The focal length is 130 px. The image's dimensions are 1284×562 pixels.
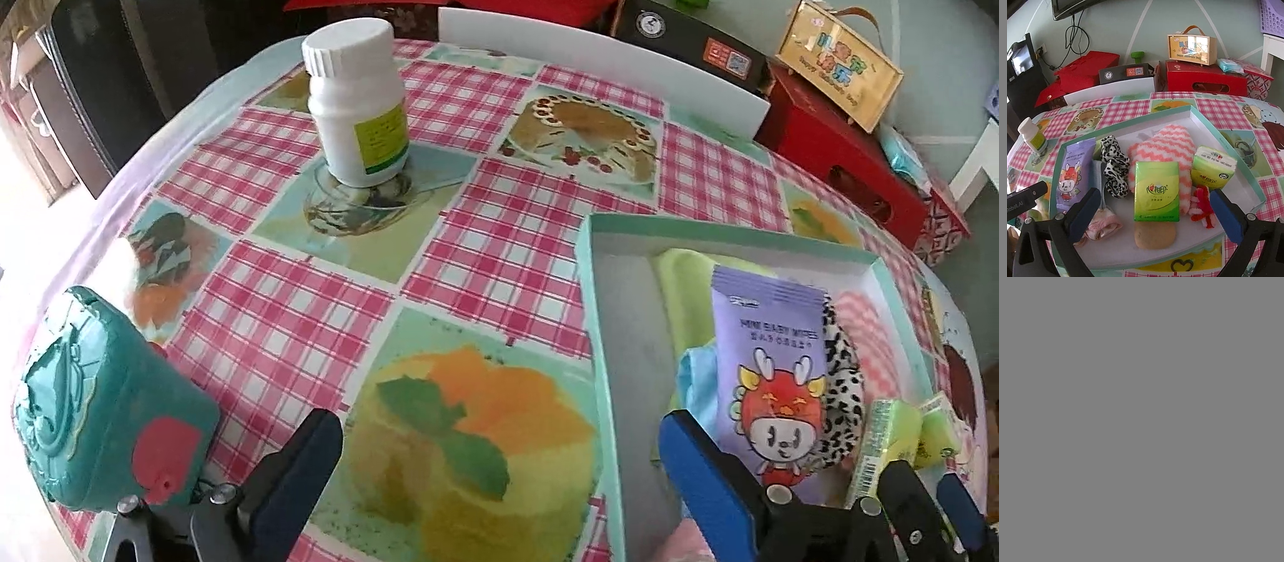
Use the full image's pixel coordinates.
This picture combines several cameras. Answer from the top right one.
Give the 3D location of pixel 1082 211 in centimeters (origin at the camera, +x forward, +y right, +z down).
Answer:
(7.0, -4.3, 4.7)

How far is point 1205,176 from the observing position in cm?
13.4

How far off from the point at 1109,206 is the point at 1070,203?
2.34 inches

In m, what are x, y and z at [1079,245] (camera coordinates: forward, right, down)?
(0.121, -0.098, 0.149)

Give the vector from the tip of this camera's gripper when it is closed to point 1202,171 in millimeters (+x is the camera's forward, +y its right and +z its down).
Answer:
(7, 54, -12)

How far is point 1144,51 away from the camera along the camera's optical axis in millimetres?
601

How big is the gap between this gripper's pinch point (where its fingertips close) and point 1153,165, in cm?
2.2

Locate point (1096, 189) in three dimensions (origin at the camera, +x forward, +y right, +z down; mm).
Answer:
(96, -40, 40)

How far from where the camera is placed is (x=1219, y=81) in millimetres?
406

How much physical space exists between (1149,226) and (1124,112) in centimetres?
28.0

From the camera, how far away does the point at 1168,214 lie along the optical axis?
0.112 meters

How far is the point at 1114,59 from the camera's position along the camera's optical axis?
54.4 centimetres

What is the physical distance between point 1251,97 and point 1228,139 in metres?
0.467

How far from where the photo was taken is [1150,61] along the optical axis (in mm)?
638

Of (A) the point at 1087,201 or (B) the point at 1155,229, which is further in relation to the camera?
(B) the point at 1155,229

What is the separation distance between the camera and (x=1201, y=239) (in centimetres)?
11.2

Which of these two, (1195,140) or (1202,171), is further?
(1195,140)

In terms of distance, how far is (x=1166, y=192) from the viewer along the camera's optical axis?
0.397 feet

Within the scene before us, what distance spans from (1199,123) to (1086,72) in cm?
46.7

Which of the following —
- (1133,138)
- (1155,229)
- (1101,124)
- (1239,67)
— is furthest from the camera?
(1239,67)

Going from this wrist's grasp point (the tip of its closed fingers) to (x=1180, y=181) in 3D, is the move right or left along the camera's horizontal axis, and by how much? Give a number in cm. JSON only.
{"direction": "right", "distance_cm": 3.0}

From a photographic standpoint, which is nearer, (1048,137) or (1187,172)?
(1187,172)

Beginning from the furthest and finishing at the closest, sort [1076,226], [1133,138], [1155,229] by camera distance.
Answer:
[1133,138] > [1155,229] > [1076,226]

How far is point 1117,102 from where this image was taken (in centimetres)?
37.6

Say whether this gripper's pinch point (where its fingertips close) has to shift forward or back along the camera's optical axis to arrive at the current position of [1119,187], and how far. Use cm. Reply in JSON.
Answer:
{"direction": "forward", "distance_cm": 2.8}

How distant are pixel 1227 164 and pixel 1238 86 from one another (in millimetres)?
465

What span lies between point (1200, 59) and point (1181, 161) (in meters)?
0.496
